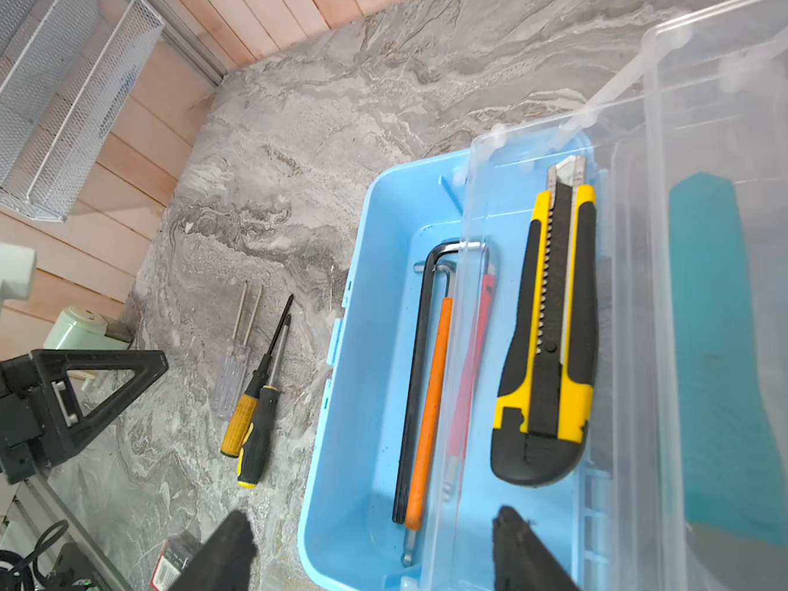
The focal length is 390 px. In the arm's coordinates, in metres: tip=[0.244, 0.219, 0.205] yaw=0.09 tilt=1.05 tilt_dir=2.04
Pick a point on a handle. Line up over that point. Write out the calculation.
Handle: pixel (424, 451)
Spot straight below the gripper: (533, 522)
Gap right in the picture ≈ -0.062 m
Gap up in the picture ≈ 0.042 m
Picture right, in the arm's axes = (cos(yaw), sin(yaw)) = (cos(0.09), sin(0.09)) = (0.996, 0.090)
Picture up, in the arm's axes = (-sin(yaw), cos(yaw)) = (-0.090, 0.996)
Move = gap right * picture right + gap up * picture up = -0.062 * (0.996, 0.090) + 0.042 * (-0.090, 0.996) = (-0.066, 0.036) m
Goal = tip + move = (0.244, 0.219) + (-0.066, 0.036) = (0.178, 0.255) m
Distance to move = sqrt((-0.066)^2 + 0.036^2) = 0.075 m
Lined up before moving (within 0.02 m)? 0.075 >= 0.02, so no
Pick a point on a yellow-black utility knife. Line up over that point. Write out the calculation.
Yellow-black utility knife: pixel (546, 388)
Spot straight below the gripper: (533, 522)
Gap right in the picture ≈ 0.035 m
Gap up in the picture ≈ 0.050 m
Picture right, in the arm's axes = (cos(yaw), sin(yaw)) = (cos(0.09), sin(0.09)) = (0.996, 0.090)
Picture up, in the arm's axes = (-sin(yaw), cos(yaw)) = (-0.090, 0.996)
Move = gap right * picture right + gap up * picture up = 0.035 * (0.996, 0.090) + 0.050 * (-0.090, 0.996) = (0.030, 0.053) m
Goal = tip + move = (0.244, 0.219) + (0.030, 0.053) = (0.274, 0.272) m
Distance to move = sqrt(0.030^2 + 0.053^2) = 0.061 m
Lined up before moving (within 0.02 m)? 0.061 >= 0.02, so no
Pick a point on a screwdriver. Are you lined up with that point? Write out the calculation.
Screwdriver: pixel (245, 410)
Spot straight below the gripper: (533, 522)
Gap right in the picture ≈ -0.243 m
Gap up in the picture ≈ 0.092 m
Picture right, in the arm's axes = (cos(yaw), sin(yaw)) = (cos(0.09), sin(0.09)) = (0.996, 0.090)
Picture up, in the arm's axes = (-sin(yaw), cos(yaw)) = (-0.090, 0.996)
Move = gap right * picture right + gap up * picture up = -0.243 * (0.996, 0.090) + 0.092 * (-0.090, 0.996) = (-0.250, 0.070) m
Goal = tip + move = (0.244, 0.219) + (-0.250, 0.070) = (-0.006, 0.289) m
Distance to move = sqrt((-0.250)^2 + 0.070^2) = 0.260 m
Lined up (within 0.02 m)? 0.260 >= 0.02, so no
